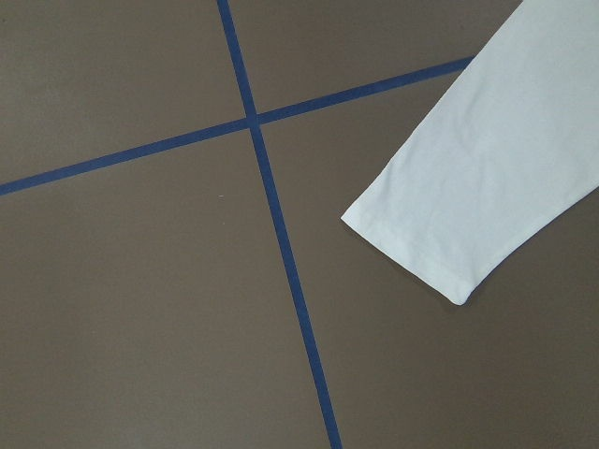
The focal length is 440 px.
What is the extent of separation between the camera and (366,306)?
394mm

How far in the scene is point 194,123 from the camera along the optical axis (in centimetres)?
40.3

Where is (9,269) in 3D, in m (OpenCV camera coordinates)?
(-0.275, 0.041, 0.411)

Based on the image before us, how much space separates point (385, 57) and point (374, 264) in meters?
0.19

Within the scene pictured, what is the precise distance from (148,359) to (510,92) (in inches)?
16.14

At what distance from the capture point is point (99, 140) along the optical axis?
408 mm

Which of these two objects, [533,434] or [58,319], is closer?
[533,434]

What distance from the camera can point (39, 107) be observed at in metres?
0.41

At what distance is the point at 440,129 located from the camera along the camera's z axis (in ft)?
1.28

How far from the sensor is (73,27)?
1.344 ft

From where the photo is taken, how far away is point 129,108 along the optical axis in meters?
0.41

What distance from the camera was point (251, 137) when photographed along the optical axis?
40.1 cm

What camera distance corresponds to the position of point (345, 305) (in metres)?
0.40

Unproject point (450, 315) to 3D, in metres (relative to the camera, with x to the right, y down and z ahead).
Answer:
(0.135, 0.079, 0.390)

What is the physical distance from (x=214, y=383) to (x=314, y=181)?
0.21 m

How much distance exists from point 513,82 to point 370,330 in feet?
0.84

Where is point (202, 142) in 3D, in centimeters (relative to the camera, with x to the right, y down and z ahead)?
(-9.0, -7.8, 40.3)

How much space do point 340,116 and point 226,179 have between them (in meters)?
0.12

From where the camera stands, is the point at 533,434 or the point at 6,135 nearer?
the point at 533,434

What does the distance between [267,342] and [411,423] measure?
14.8 centimetres
